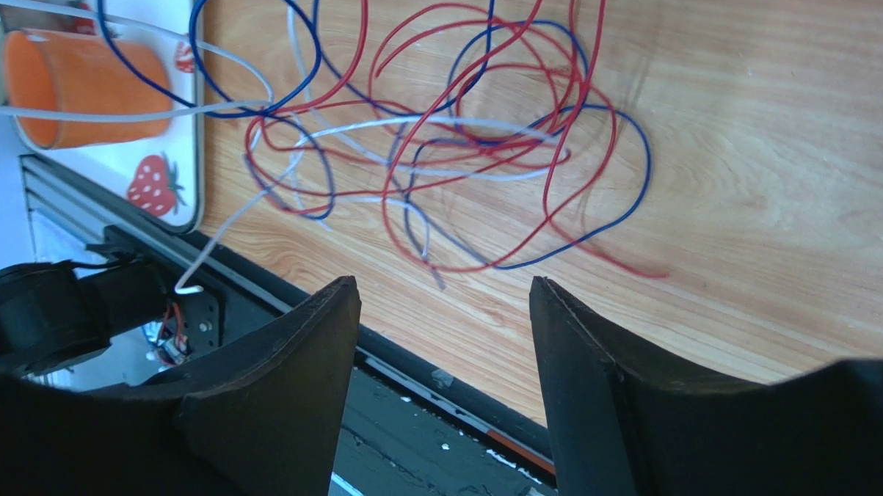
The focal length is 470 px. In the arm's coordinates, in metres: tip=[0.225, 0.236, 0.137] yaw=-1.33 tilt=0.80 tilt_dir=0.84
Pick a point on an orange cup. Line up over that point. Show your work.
Orange cup: pixel (67, 76)
Going straight down, the gripper lands at: (563, 210)
Offset right in the picture ≈ -0.336 m
Offset up in the picture ≈ 0.081 m
Picture right, in the arm's axes = (cos(yaw), sin(yaw)) = (cos(-1.33), sin(-1.33)) = (0.238, -0.971)
Picture up, in the arm's axes = (-sin(yaw), cos(yaw)) = (0.971, 0.238)
Move = offset right * picture right + offset up * picture up = -0.336 * (0.238, -0.971) + 0.081 * (0.971, 0.238) = (-0.001, 0.346) m
Goal = tip + move = (0.225, 0.236) + (-0.001, 0.346) = (0.224, 0.582) m
Length of the move = sqrt((-0.001)^2 + 0.346^2) = 0.346 m
Lined up before moving (within 0.02 m)? 0.346 >= 0.02, so no
